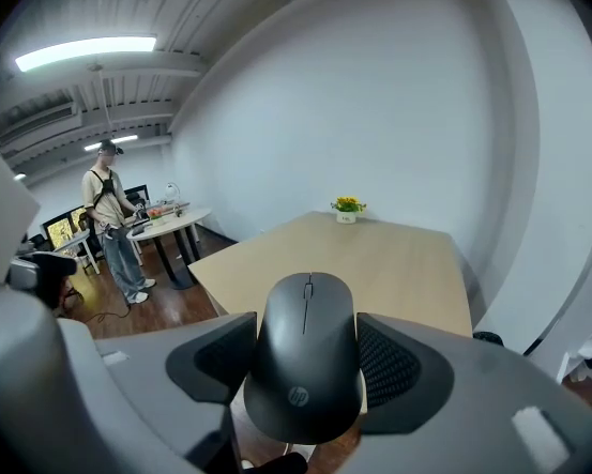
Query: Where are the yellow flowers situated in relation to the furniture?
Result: In a white pot on the wooden table.
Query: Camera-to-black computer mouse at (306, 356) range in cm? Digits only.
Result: 7.0
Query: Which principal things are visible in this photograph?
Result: The photograph shows a computer mouse held by a gripper, wooden-topped and white tables, a potted plant with yellow flowers, a standing person and ceiling lights.
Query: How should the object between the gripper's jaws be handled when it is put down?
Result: It should be lowered gently onto a flat surface with its buttons facing upward before the jaws are opened.
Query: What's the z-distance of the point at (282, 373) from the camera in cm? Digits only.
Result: 6.5
